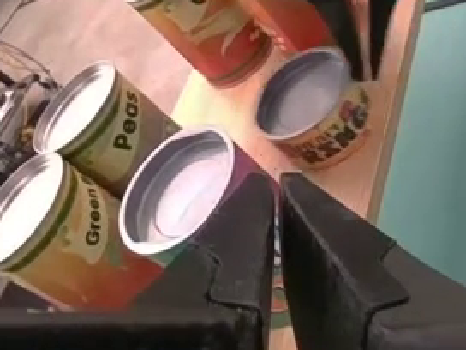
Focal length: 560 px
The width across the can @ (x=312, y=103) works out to 5.4 cm.
